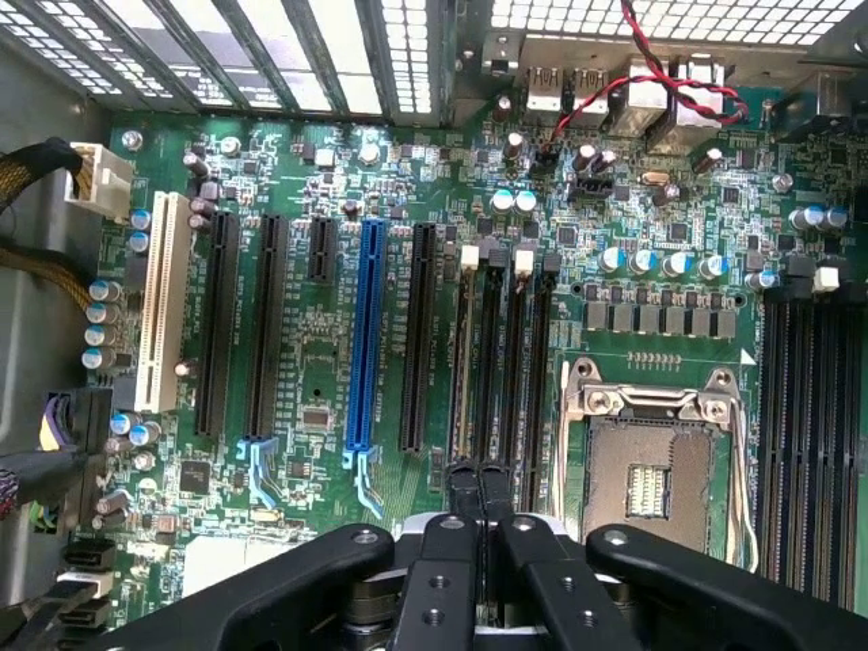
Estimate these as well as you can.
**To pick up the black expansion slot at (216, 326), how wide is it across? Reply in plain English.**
I'd say 0.5 inches.

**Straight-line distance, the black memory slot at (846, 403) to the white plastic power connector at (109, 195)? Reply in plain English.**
Roughly 11.9 inches in a straight line.

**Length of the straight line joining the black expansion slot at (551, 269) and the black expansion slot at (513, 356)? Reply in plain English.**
1.5 inches or so.

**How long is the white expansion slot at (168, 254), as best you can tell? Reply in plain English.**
Around 3.3 inches, longest side.

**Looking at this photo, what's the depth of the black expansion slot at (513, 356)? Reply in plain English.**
8.4 inches, roughly.

